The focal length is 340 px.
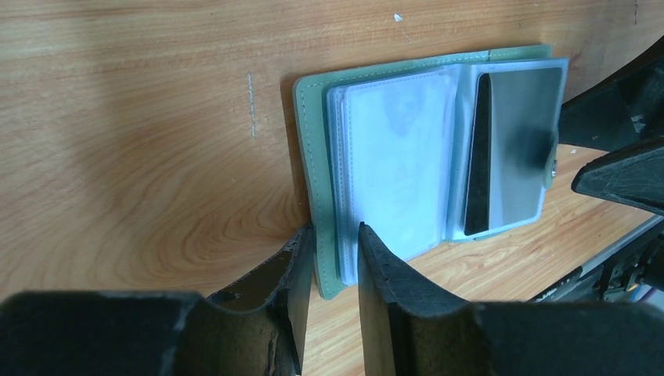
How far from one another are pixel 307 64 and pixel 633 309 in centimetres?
11.7

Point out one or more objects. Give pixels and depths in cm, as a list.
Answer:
- credit cards (517, 133): 17.6 cm

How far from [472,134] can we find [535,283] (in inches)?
7.97

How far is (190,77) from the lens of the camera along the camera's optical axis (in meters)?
0.11

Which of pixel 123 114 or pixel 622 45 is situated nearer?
pixel 123 114

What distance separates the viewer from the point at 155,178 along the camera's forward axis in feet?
0.37

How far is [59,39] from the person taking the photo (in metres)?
0.09

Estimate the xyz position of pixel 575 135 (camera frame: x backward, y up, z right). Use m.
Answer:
(-0.206, 0.034, 0.146)

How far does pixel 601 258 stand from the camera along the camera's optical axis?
0.36 metres

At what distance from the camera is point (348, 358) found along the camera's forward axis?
0.654 ft

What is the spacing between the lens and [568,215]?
284 millimetres

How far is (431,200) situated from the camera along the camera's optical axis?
17.1cm

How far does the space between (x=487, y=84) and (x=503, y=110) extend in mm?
17

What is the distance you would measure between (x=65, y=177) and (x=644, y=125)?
0.916ft

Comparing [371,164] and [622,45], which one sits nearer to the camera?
[371,164]

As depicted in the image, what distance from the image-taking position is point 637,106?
0.625 feet

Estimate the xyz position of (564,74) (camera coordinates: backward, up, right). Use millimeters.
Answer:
(-181, 63, 123)

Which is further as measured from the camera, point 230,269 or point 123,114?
point 230,269
